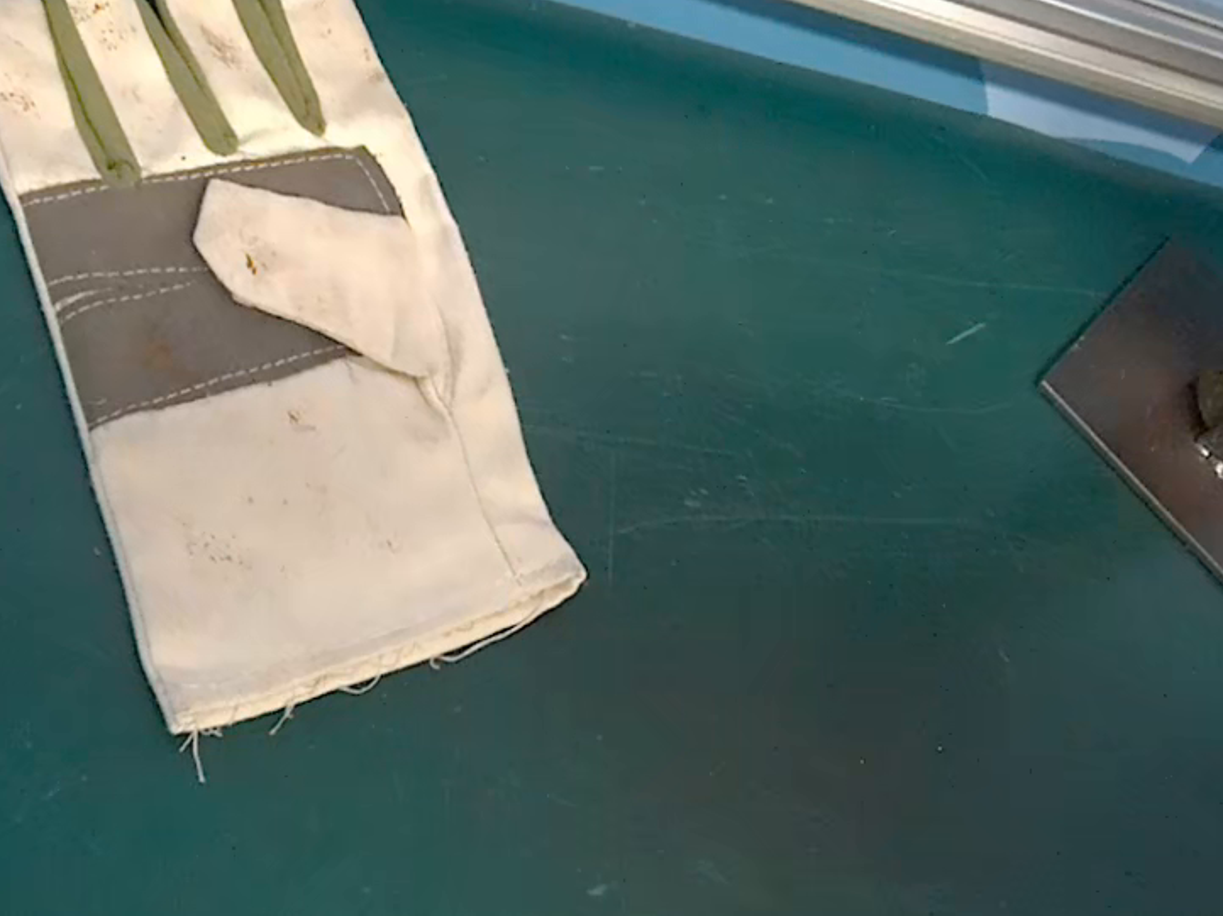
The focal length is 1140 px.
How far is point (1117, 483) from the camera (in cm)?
42.7
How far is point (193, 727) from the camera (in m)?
0.286
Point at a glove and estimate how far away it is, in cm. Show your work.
Position in the image: (256, 281)
Opposite edges: (61, 364), (457, 232)
Apparent size = √((457 - 61)² + (364 - 232)²) = 417 px
Physical size ≈ 12.7 cm
Depth = focal length · physical size / apparent size = 1140 · 12.7 / 417 = 34.7 cm
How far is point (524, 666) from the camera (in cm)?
32.2
